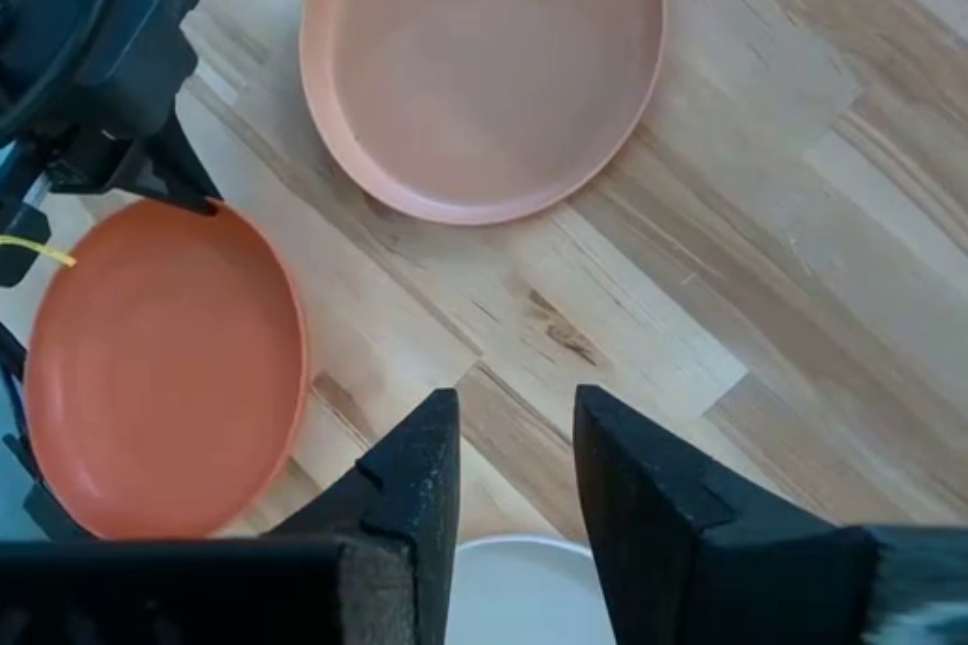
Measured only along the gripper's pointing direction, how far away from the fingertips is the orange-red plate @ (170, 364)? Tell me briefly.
Close to 0.227 m.
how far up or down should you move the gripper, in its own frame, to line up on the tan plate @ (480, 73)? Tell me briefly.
The tan plate @ (480, 73) is 0.061 m up.
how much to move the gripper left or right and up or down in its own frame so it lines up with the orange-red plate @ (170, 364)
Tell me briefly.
Go 0.183 m to the left and 0.100 m down.
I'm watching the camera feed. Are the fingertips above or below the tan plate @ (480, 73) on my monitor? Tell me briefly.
In the picture, the fingertips are below the tan plate @ (480, 73).
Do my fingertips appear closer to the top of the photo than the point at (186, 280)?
No.
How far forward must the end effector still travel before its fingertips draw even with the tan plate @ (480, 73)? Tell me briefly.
0.246 m.
